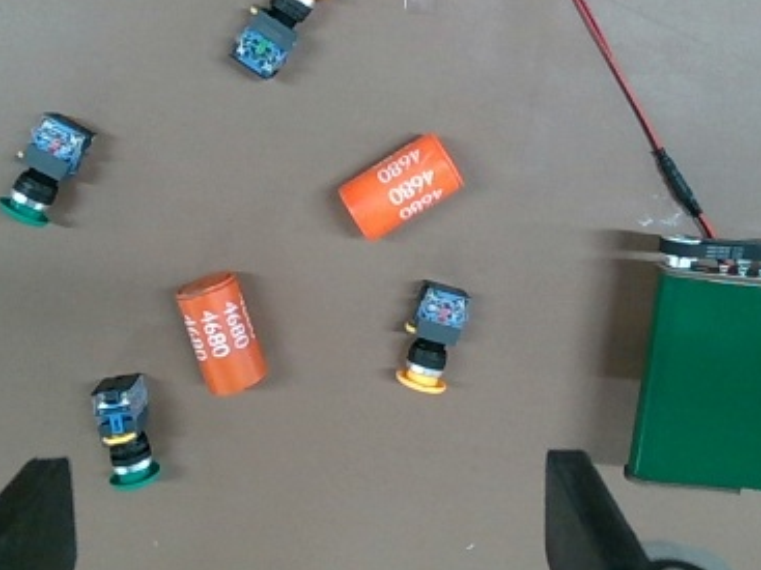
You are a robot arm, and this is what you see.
From the wrist cam's point of view, where is the orange cylinder @ (415, 179) relative to the gripper's aim, horizontally and vertically in cm?
Answer:
right by 4.5 cm; up by 1.9 cm
Along the gripper's pointing direction, how far is the fingertip plane from the orange cylinder @ (415, 179) in cm?
Answer:
40.6 cm
